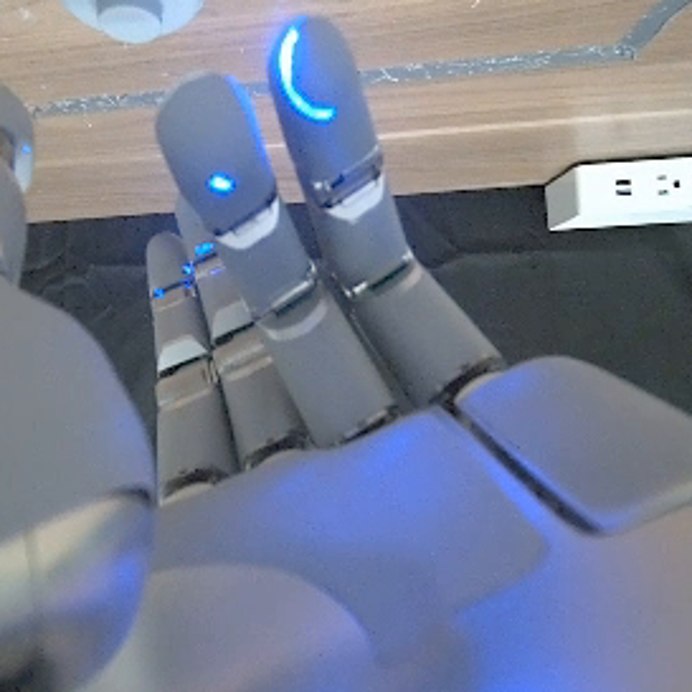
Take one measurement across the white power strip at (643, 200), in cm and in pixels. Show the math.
True size ≈ 5.6 cm
Edges: (640, 162), (645, 225)
Size in pixels = √((645 - 640)² + (225 - 162)²) = 63 px
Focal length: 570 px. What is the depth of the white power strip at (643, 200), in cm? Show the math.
Depth = focal length × true size / size in pixels = 570 × 5.6 / 63 = 50.7 cm
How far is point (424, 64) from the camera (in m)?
0.33
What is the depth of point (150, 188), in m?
0.52
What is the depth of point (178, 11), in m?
0.23
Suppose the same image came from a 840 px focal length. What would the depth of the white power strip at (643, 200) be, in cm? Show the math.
Depth = focal length × true size / size in pixels = 840 × 5.6 / 63 = 74.7 cm
